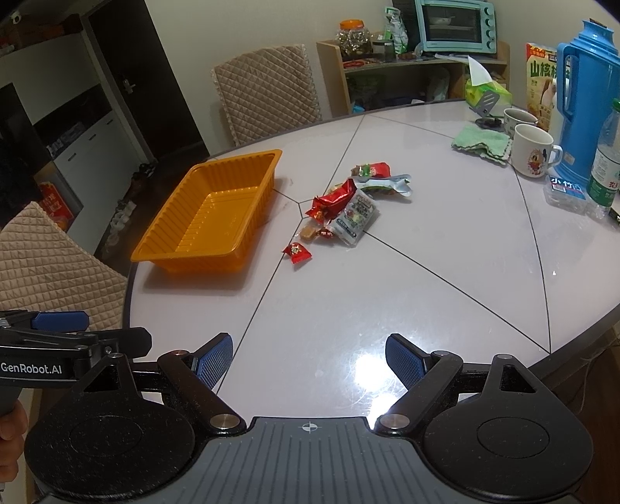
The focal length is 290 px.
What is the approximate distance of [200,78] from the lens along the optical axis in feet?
3.92

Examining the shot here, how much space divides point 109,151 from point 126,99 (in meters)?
0.72

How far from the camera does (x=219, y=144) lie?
4.989 feet

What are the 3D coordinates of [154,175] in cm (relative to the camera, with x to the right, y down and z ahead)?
(-167.6, -99.0, 267.3)

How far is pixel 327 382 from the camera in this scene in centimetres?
30.0

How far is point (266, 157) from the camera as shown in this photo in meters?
0.53

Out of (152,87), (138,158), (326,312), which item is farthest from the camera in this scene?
(138,158)

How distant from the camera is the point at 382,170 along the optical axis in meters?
0.49

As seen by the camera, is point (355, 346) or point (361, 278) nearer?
point (355, 346)

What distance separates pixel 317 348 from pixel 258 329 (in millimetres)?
85

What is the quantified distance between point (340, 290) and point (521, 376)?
308mm

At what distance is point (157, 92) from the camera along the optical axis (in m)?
2.33

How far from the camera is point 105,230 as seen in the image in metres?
2.04

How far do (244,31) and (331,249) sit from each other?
52.98 inches

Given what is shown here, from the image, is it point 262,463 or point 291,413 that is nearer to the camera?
point 262,463

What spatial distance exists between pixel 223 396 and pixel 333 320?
16.5 centimetres

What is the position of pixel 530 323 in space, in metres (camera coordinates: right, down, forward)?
(0.270, 0.068, 0.274)

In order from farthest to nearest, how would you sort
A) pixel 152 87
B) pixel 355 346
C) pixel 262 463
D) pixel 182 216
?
pixel 152 87 > pixel 182 216 > pixel 355 346 > pixel 262 463

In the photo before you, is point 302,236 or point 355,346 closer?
point 355,346

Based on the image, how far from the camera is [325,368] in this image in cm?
31.2

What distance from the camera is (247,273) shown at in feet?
1.41

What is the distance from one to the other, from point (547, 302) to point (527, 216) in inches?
6.59

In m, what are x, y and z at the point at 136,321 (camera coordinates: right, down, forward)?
(-0.294, 0.090, 0.421)
